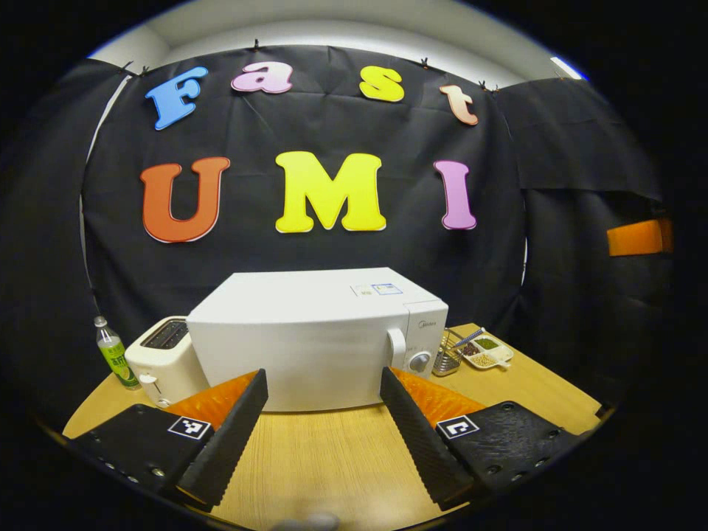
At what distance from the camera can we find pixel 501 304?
0.87 metres

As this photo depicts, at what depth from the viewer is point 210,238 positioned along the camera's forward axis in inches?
22.88

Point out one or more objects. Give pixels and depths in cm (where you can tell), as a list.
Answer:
- toaster [166, 361]: 25.7 cm
- bottle [113, 352]
- divided food tray [487, 352]: 51.5 cm
- microwave [310, 340]: 29.8 cm

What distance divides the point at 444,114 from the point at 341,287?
85.5 centimetres

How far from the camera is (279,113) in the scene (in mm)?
579

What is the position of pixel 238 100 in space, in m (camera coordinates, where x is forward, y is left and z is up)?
(0.520, 0.357, 0.622)

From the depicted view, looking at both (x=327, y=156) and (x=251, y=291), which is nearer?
(x=251, y=291)

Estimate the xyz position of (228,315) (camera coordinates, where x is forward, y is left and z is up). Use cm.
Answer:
(27.7, 16.7, -7.6)

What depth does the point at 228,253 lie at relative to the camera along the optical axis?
60.6 cm

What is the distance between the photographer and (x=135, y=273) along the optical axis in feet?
1.62

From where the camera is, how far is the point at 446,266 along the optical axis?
780 mm

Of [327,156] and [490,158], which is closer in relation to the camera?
[327,156]

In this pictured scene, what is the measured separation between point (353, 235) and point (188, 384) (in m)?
0.62

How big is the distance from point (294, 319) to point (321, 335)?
0.146 ft

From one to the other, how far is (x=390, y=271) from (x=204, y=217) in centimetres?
53.7

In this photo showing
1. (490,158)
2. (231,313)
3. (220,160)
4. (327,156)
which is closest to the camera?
(231,313)

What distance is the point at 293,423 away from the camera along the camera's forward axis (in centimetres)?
32.0

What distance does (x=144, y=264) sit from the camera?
505mm
